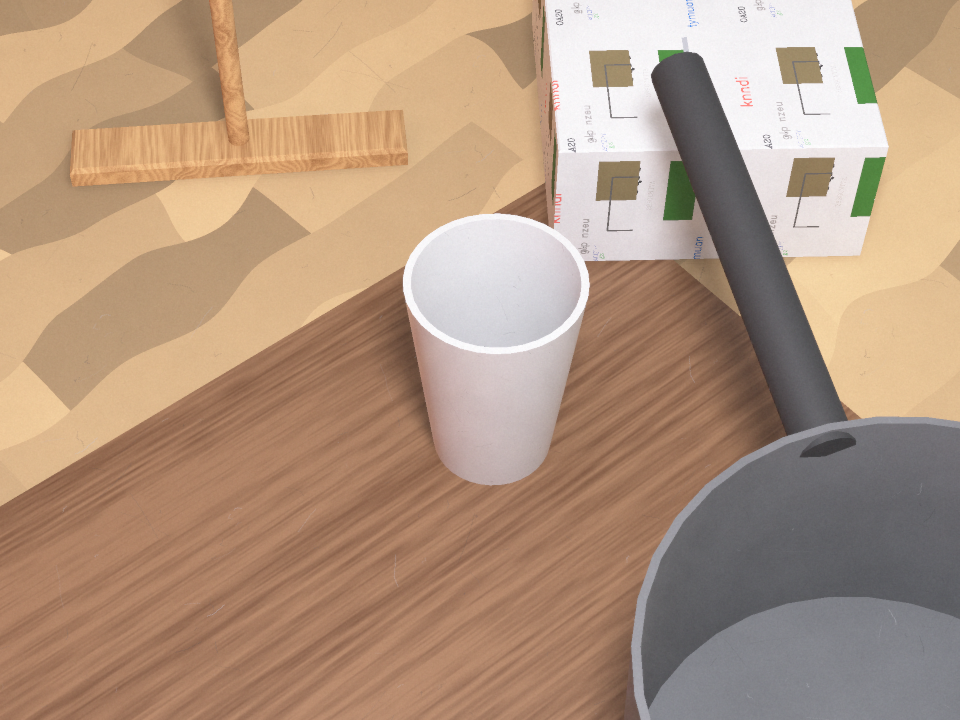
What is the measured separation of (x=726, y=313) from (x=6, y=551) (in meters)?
0.329

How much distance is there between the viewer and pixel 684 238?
806 mm

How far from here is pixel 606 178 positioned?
2.539 ft

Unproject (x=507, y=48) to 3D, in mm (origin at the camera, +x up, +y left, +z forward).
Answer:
(160, -14, 909)

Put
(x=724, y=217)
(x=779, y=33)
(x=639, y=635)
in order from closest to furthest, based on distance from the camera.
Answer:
(x=639, y=635), (x=724, y=217), (x=779, y=33)

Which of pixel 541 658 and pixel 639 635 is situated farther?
pixel 541 658

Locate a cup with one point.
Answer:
[494,307]

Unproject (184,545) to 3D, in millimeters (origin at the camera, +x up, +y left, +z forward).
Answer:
(-75, 120, 718)

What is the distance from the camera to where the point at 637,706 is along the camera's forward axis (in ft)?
1.794

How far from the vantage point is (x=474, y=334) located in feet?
2.422

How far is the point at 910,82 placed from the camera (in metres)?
0.896

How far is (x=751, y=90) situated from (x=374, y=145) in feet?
0.599

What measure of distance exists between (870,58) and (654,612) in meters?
0.411

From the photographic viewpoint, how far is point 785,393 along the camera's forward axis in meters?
0.626

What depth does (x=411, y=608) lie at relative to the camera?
0.700 metres

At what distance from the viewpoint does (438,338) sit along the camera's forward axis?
0.657 meters

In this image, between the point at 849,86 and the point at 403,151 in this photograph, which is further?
the point at 403,151

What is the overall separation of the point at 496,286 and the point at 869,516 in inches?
6.90
